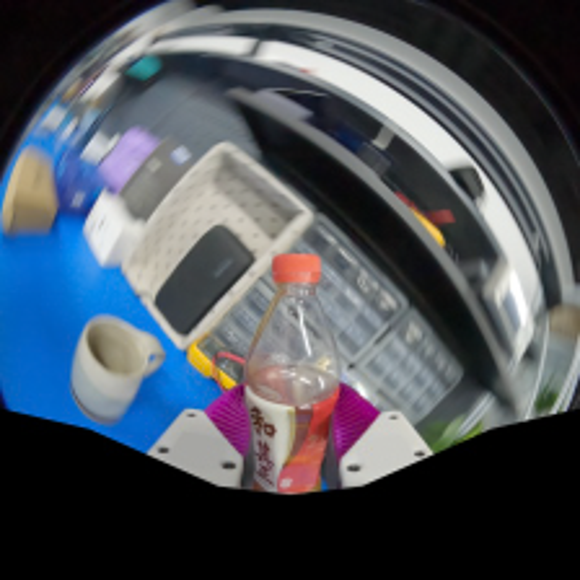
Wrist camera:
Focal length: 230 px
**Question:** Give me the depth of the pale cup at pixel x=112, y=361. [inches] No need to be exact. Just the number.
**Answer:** 7

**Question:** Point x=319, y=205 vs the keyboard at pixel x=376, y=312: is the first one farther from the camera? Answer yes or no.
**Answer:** yes

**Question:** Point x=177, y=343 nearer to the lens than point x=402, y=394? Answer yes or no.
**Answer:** yes

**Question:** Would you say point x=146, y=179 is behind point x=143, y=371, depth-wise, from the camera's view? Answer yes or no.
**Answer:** yes

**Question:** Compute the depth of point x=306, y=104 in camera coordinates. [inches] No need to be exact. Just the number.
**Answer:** 16

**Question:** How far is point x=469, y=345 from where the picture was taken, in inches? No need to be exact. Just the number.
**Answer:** 17

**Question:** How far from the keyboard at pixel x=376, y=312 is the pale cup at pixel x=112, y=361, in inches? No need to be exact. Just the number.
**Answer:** 19

